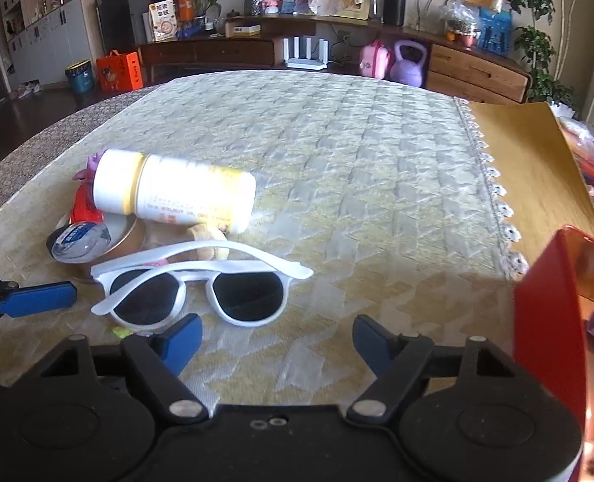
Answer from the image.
true distance pixel (24, 137) to pixel (501, 208) (inches):
104.9
camera range to pixel (339, 104) (inches):
15.4
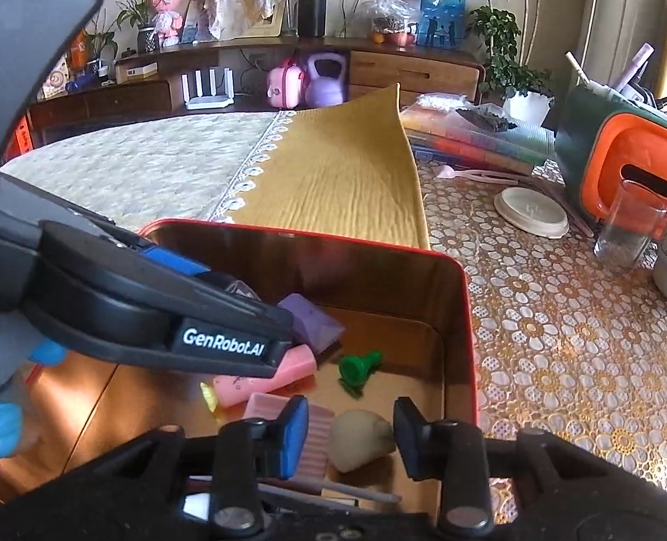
true distance pixel (212, 308) to pixel (99, 121) (inches):
87.1
camera range to pixel (490, 400) (inches):
7.9
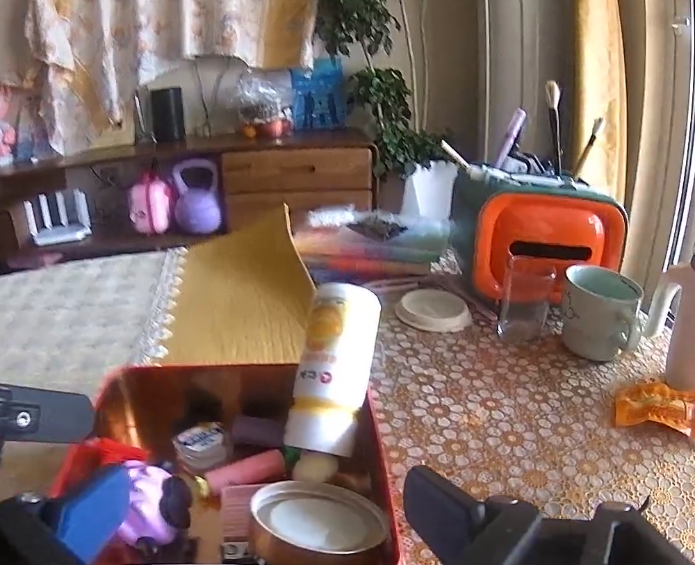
true distance pixel (34, 469) to pixel (33, 522) (inches):
12.6
camera range to pixel (369, 87) (inches):
68.1
